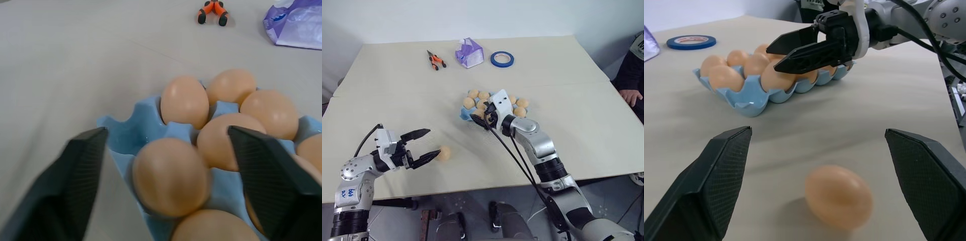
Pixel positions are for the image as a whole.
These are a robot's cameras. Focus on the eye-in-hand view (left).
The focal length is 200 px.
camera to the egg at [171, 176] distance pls approximately 106 mm
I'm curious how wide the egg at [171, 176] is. approximately 42 mm
